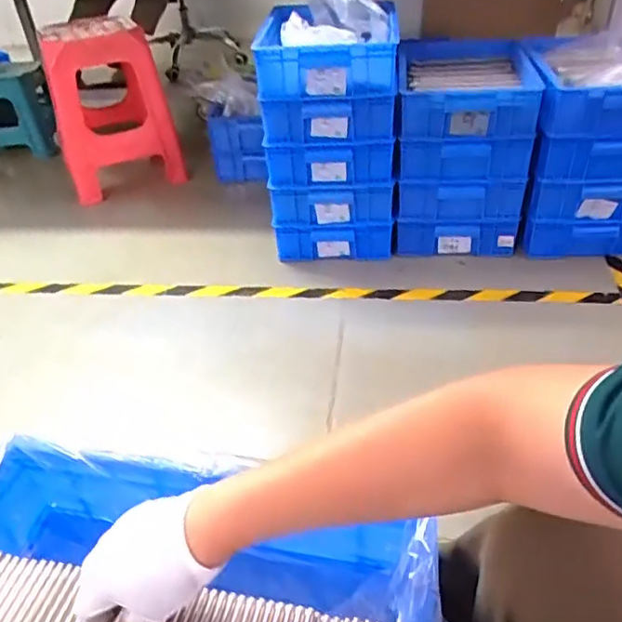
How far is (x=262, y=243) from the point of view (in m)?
1.51

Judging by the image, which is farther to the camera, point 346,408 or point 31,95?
point 31,95

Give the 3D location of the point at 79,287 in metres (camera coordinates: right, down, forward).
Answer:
(-0.560, -0.056, 1.450)

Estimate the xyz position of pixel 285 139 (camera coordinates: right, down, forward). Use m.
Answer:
(-0.053, -0.363, 1.270)

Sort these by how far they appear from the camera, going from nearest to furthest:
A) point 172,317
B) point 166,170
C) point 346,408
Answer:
point 346,408
point 172,317
point 166,170

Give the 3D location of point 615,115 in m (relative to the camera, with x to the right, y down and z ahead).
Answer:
(0.628, -0.403, 1.225)

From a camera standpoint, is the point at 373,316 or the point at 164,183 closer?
the point at 373,316

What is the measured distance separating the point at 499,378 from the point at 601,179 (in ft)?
3.70

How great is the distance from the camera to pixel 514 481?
35.9 centimetres

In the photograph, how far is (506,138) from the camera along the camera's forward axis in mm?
1263

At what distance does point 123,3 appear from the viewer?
7.130 feet

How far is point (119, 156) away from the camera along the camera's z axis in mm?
1720

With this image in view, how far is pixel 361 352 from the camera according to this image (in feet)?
4.14

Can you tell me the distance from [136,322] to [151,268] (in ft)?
0.46

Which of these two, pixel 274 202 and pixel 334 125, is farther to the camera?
pixel 274 202

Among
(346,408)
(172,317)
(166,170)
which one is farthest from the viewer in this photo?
(166,170)

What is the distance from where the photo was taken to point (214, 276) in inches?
57.39

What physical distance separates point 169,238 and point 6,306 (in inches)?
16.13

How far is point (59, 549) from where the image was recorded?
0.58 meters

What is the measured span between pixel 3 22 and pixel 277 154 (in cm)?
162.8

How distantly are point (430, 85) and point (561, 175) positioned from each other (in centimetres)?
35.2

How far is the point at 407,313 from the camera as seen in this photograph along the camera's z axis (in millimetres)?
1308

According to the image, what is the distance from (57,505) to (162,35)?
2355 mm
